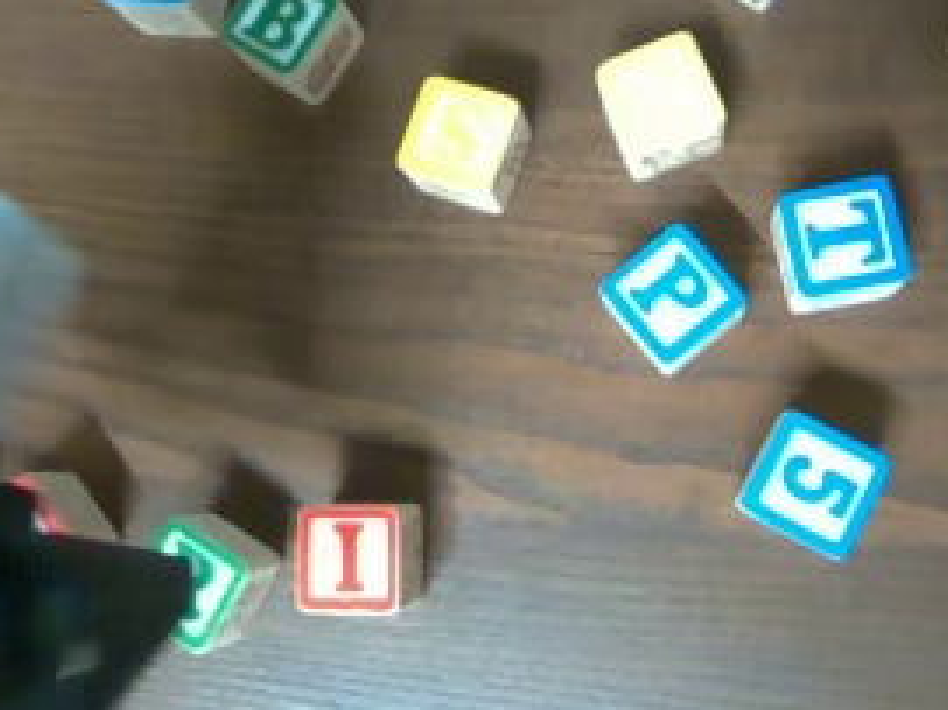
the blue-framed cube at (816, 477) width across: 0.031m
the blue-framed cube at (816, 477) camera range: 0.300m
